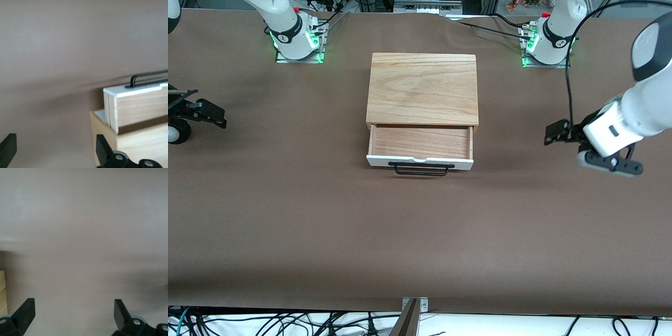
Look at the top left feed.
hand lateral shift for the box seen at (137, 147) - Right 22cm.
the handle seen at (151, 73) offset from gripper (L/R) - Right 28cm.
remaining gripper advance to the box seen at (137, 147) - 21cm.
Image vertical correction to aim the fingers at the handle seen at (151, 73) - Up.
